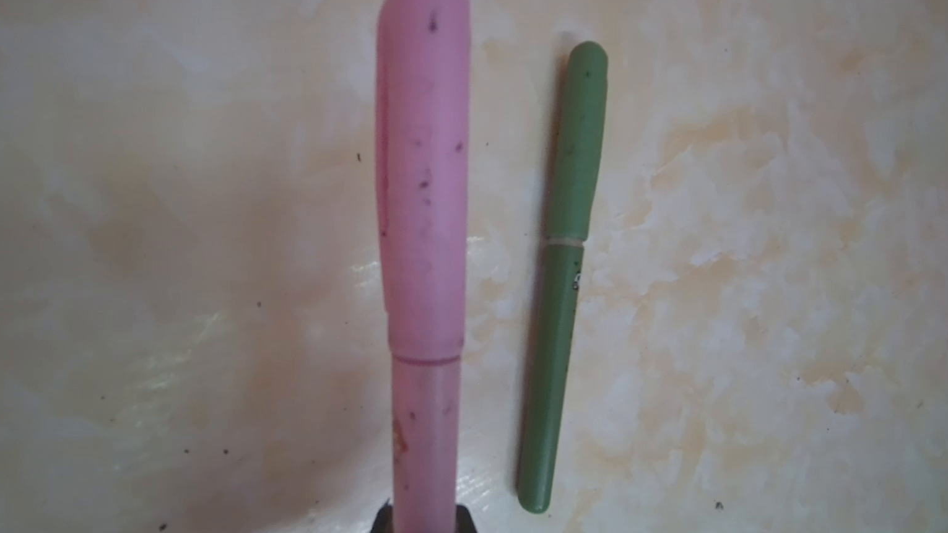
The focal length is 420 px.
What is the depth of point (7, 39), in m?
0.093
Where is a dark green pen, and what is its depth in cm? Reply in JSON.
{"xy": [584, 90], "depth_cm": 13.1}
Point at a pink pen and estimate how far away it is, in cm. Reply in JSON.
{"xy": [423, 33], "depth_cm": 5.8}
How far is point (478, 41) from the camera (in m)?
0.130
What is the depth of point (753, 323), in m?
0.174
